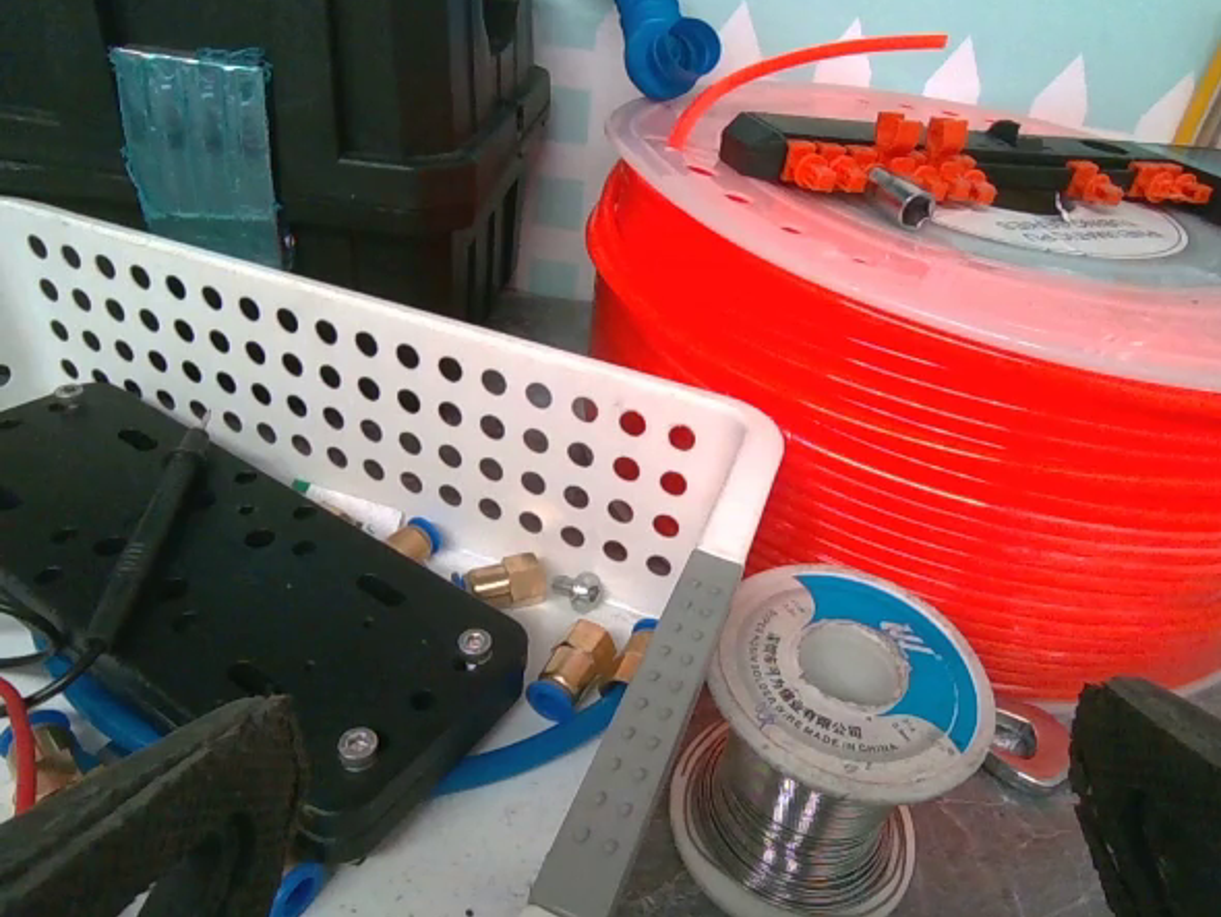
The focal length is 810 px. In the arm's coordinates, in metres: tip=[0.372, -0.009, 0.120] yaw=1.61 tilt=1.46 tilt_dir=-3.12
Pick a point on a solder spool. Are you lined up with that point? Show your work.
Solder spool: at (847, 729)
Going straight down, the gripper lands at: (634, 869)
Offset right in the picture ≈ 0.045 m
Offset up in the picture ≈ 0.045 m
Picture right, in the arm's axes = (cos(yaw), sin(yaw)) = (cos(1.61), sin(1.61)) = (-0.039, 0.999)
Picture up, in the arm's axes = (-sin(yaw), cos(yaw)) = (-0.999, -0.039)
Move = offset right × picture right + offset up × picture up = 0.045 × (-0.039, 0.999) + 0.045 × (-0.999, -0.039) = (-0.047, 0.043) m
Goal = tip + move = (0.372, -0.009) + (-0.047, 0.043) = (0.325, 0.034) m
Length of the move = √((-0.047)² + 0.043²) = 0.064 m
Lined up (within 0.02 m)? 0.064 ≥ 0.02, so no
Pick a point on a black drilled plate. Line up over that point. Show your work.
Black drilled plate: at (210, 584)
Going straight down, the gripper lands at: (634, 869)
Offset right in the picture ≈ -0.111 m
Offset up in the picture ≈ 0.095 m
Picture right, in the arm's axes = (cos(yaw), sin(yaw)) = (cos(1.61), sin(1.61)) = (-0.039, 0.999)
Picture up, in the arm's axes = (-sin(yaw), cos(yaw)) = (-0.999, -0.039)
Move = offset right × picture right + offset up × picture up = -0.111 × (-0.039, 0.999) + 0.095 × (-0.999, -0.039) = (-0.091, -0.115) m
Goal = tip + move = (0.372, -0.009) + (-0.091, -0.115) = (0.281, -0.124) m
Length of the move = √((-0.091)² + (-0.115)²) = 0.147 m
Lined up before the move (within 0.02 m)? 0.147 ≥ 0.02, so no
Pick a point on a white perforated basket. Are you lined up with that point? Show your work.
White perforated basket: at (417, 404)
Going straight down, the gripper lands at: (634, 869)
Offset right in the picture ≈ -0.073 m
Offset up in the picture ≈ 0.160 m
Picture right, in the arm's axes = (cos(yaw), sin(yaw)) = (cos(1.61), sin(1.61)) = (-0.039, 0.999)
Picture up, in the arm's axes = (-sin(yaw), cos(yaw)) = (-0.999, -0.039)
Move = offset right × picture right + offset up × picture up = -0.073 × (-0.039, 0.999) + 0.160 × (-0.999, -0.039) = (-0.157, -0.079) m
Goal = tip + move = (0.372, -0.009) + (-0.157, -0.079) = (0.215, -0.088) m
Length of the move = √((-0.157)² + (-0.079)²) = 0.176 m
Lined up (within 0.02 m)? 0.176 ≥ 0.02, so no
